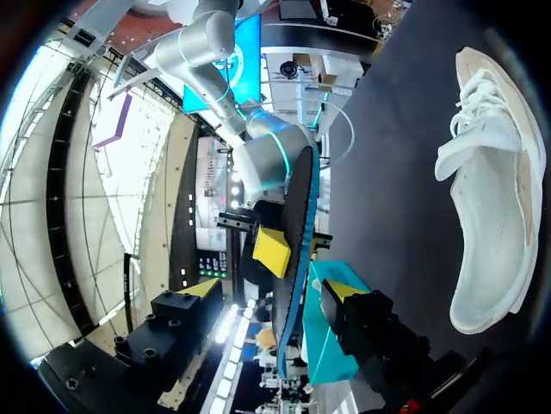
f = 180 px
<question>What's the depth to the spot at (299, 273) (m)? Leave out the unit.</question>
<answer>0.09</answer>
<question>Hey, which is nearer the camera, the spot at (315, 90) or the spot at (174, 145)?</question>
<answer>spot at (315, 90)</answer>
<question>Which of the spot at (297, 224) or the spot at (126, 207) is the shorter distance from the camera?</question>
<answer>spot at (297, 224)</answer>
